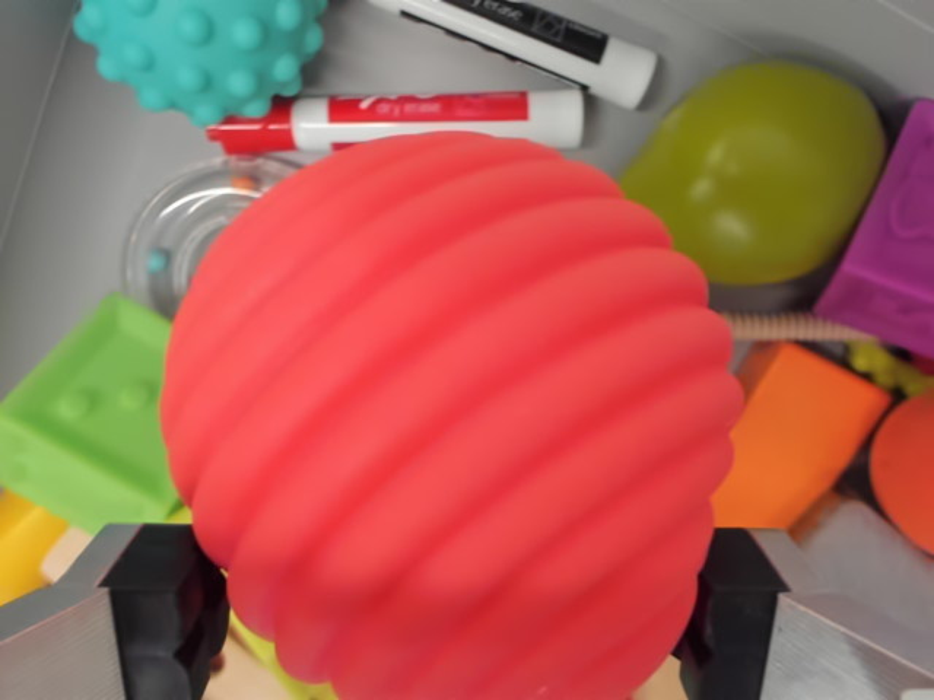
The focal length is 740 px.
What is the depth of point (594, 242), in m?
0.083
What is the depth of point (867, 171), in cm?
20.6
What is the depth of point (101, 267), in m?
0.257
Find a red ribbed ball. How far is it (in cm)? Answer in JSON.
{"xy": [453, 397], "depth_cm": 7.2}
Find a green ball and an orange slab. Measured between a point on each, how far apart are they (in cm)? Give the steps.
Green ball: pixel (761, 168), depth ≈ 20.4 cm
Orange slab: pixel (812, 411), depth ≈ 26.1 cm
Offset in the image plane ≈ 8.2 cm
Depth offset = 26.1 - 20.4 = 5.7 cm
Straight-line distance = √(offset in the image plane² + depth offset²) = √(8.2² + 5.7²) = 10.0 cm
